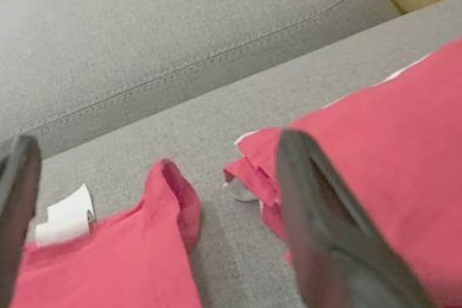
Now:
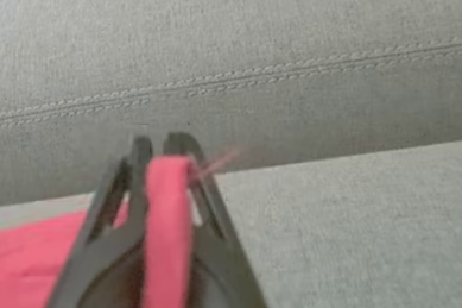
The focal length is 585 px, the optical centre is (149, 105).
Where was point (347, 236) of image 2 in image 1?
[195, 107]
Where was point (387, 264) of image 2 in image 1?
[215, 107]
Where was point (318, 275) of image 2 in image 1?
[177, 123]
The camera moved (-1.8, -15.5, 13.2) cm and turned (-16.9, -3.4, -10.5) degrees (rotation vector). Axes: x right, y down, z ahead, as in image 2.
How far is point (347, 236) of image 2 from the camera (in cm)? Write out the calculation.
In image 1: (195, 107)
Lens distortion: small
With the camera's turn undone = (195, 107) rotated by (16.9, 3.4, 10.5) degrees = (248, -58)
Shift in y = -58 - 236 = -294 px
Pixels from centre = -58 - 105 = -163 px
Depth = (focal length * move down - pixels from centre * move ahead) / shift = (585 * (-15.5) - (-163) * 13.2) / (-294) = (-9067.5 - (-2151.6)) / (-294) = -6915.9 / (-294) = 23.5 cm
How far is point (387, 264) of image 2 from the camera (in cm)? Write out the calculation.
In image 1: (215, 107)
Lens distortion: small
With the camera's turn undone = (215, 107) rotated by (16.9, 3.4, 10.5) degrees = (269, -54)
Shift in y = -54 - 264 = -318 px
Pixels from centre = -54 - 105 = -159 px
Depth = (focal length * move down - pixels from centre * move ahead) / shift = (585 * (-15.5) - (-159) * 13.2) / (-318) = (-9067.5 - (-2098.8)) / (-318) = -6968.7 / (-318) = 21.9 cm
